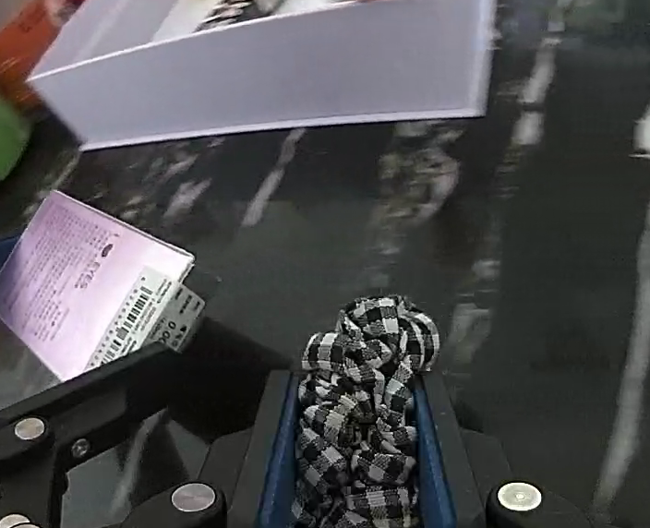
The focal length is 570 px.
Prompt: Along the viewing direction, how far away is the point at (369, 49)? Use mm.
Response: Approximately 196 mm.

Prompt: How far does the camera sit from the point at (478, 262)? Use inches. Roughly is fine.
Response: Approximately 7 in.

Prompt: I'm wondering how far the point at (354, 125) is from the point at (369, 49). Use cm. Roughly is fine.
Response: Approximately 4 cm.

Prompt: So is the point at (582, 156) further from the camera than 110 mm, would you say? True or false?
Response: True.

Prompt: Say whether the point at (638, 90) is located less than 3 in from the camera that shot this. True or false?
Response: False.

